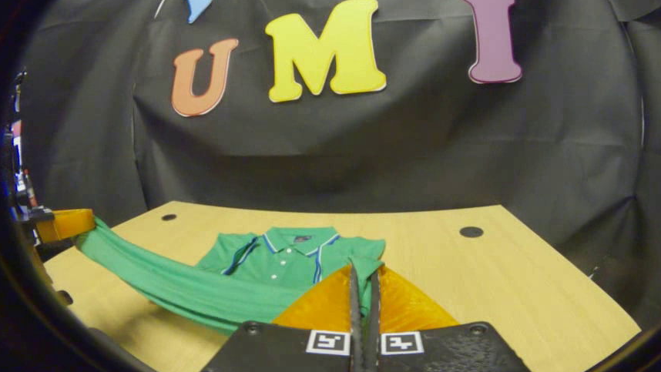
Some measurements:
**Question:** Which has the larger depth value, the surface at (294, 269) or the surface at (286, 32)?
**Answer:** the surface at (286, 32)

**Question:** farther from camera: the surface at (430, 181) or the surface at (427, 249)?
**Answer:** the surface at (430, 181)

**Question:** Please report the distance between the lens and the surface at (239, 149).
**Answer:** 74.2 centimeters

